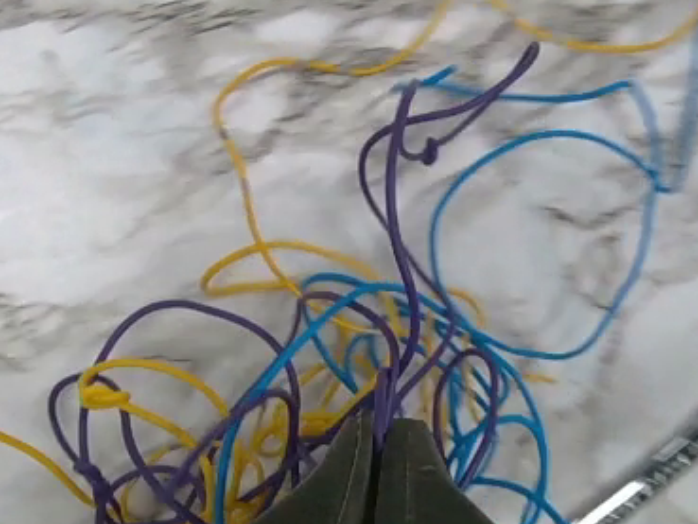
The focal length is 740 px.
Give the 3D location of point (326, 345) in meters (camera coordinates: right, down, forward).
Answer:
(-0.006, 0.024, 0.210)

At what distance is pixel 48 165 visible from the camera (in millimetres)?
194

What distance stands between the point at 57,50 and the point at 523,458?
174mm

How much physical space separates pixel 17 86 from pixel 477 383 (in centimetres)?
14.6

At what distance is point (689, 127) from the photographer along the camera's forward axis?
0.25 metres

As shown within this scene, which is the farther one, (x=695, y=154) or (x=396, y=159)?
(x=695, y=154)

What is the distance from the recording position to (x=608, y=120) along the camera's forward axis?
9.47 inches

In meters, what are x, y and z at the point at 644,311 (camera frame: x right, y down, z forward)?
(0.100, 0.016, 0.243)

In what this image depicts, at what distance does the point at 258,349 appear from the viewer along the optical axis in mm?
207

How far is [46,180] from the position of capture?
0.19m

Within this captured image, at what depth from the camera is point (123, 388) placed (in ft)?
0.65

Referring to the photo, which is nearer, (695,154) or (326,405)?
(326,405)

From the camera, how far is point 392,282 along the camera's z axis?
0.22 meters

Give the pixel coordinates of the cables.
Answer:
(379,356)

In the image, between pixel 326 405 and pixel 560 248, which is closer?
pixel 326 405

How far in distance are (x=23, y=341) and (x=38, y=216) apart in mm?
31

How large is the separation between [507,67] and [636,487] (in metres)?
0.14

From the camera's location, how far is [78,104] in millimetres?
197
